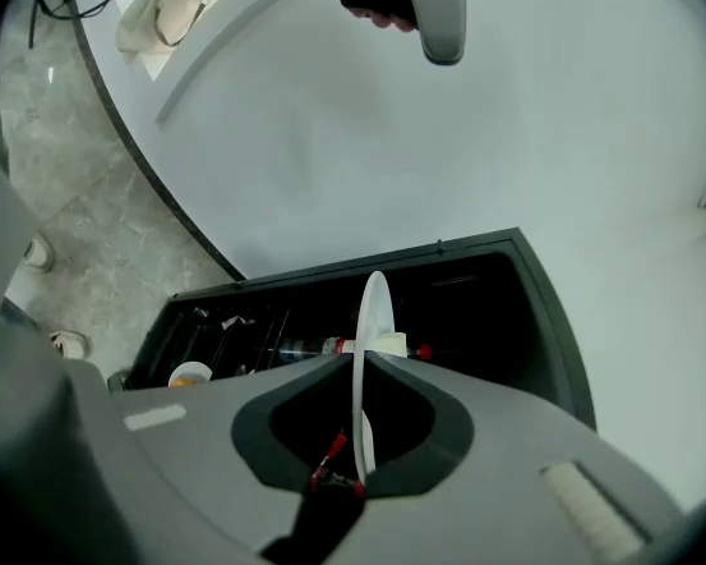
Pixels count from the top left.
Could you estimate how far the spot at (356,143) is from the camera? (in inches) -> 14.7 in from the camera.
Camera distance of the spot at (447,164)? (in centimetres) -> About 36.9 cm from the camera.
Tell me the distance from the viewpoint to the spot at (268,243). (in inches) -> About 26.7 in.
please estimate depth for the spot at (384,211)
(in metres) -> Its depth is about 0.500 m.
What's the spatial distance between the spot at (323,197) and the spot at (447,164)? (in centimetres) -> ~33.0 cm
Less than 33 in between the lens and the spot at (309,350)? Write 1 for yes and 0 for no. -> 1
